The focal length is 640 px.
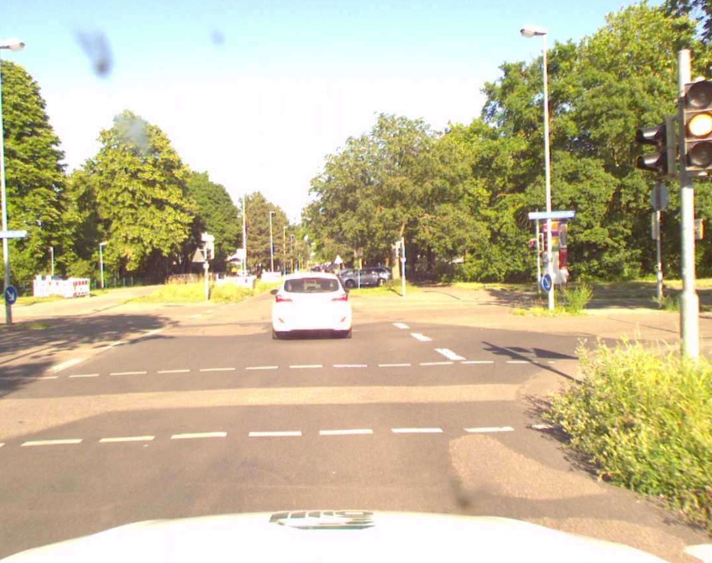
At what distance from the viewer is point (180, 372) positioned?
386 inches

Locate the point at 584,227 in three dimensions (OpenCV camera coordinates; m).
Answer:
(14.19, -3.35, 41.11)

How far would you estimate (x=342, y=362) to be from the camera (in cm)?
1051

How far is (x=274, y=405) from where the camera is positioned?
7.22 metres

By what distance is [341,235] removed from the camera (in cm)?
4220

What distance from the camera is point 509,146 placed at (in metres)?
46.1

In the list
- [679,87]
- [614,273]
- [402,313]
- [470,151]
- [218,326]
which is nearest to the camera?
[679,87]

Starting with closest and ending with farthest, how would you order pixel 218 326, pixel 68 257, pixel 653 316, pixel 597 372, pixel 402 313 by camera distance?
pixel 597 372, pixel 218 326, pixel 653 316, pixel 402 313, pixel 68 257

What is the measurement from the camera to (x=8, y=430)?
6273mm

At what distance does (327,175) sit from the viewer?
4199cm

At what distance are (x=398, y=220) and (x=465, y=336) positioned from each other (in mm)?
27019

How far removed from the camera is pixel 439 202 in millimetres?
49752

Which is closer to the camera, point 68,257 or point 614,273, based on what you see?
point 614,273

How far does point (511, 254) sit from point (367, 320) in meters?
27.9

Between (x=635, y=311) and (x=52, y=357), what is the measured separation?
17.1m

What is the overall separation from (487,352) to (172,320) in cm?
1221

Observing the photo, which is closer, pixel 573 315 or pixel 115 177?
pixel 573 315

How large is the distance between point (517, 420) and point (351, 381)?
276cm

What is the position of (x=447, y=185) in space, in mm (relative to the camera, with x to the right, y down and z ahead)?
(5741, -6132, 41482)

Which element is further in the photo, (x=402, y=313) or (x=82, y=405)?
(x=402, y=313)

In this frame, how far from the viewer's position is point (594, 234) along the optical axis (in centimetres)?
4098

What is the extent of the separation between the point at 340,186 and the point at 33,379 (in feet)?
109

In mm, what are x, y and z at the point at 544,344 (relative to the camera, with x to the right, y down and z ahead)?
(3691, 1233, 13003)
